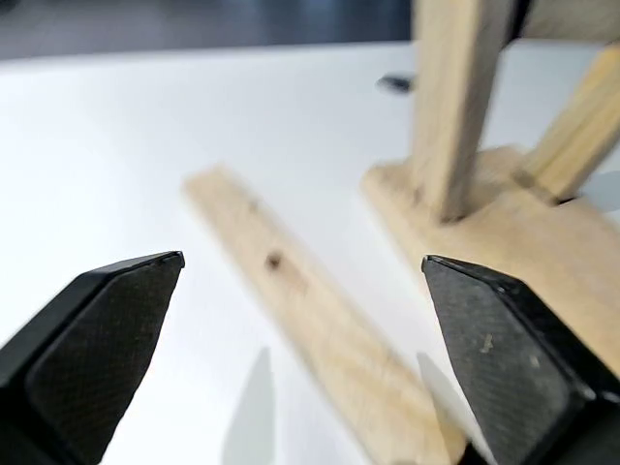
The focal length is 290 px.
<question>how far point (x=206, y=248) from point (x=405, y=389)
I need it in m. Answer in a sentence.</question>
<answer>As the crow flies, point (x=206, y=248) to point (x=405, y=389) is 0.137 meters.</answer>
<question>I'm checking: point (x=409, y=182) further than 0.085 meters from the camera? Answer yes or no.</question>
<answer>Yes.</answer>
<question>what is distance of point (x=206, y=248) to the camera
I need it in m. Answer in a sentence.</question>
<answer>Point (x=206, y=248) lies at roughly 0.186 meters from the camera.</answer>
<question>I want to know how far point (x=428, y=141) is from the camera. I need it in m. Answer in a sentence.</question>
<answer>Looking through the camera, point (x=428, y=141) is about 0.161 meters away.</answer>
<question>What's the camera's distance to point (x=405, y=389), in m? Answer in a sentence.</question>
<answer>From where the picture was taken, point (x=405, y=389) is about 0.122 meters away.</answer>
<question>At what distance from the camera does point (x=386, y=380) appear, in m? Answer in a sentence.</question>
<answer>The z-distance from the camera to point (x=386, y=380) is 0.124 meters.</answer>
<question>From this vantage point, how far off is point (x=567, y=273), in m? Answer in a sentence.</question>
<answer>Point (x=567, y=273) lies at roughly 0.162 meters from the camera.</answer>
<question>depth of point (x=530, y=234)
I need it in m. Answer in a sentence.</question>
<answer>The estimated depth of point (x=530, y=234) from the camera is 0.180 meters.</answer>
